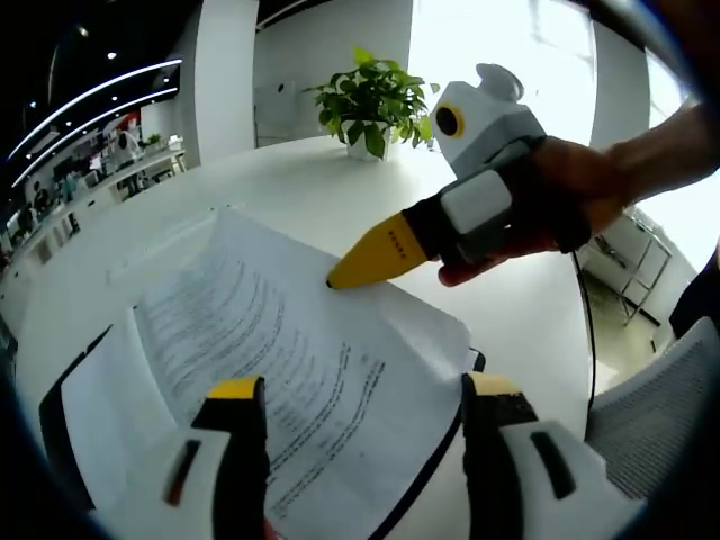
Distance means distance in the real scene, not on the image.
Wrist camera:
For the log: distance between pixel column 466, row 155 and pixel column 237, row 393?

0.194 metres

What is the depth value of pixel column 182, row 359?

0.138 metres

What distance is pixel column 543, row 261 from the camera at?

0.295 metres

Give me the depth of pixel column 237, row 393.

0.080 metres

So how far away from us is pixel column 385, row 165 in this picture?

0.626 metres

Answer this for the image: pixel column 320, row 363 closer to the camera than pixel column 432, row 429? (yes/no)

No

